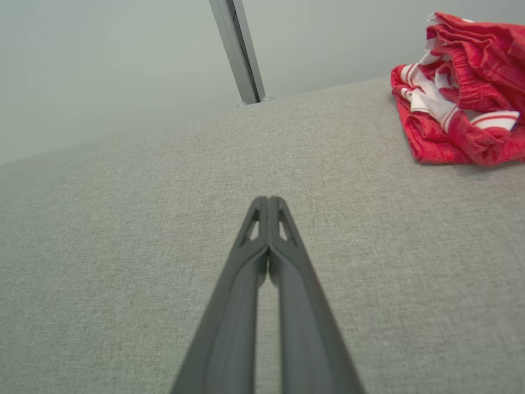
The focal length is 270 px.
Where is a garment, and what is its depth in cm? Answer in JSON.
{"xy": [519, 97], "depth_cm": 19.5}
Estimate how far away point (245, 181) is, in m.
0.267
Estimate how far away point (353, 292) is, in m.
0.169
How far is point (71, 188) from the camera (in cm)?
34.3
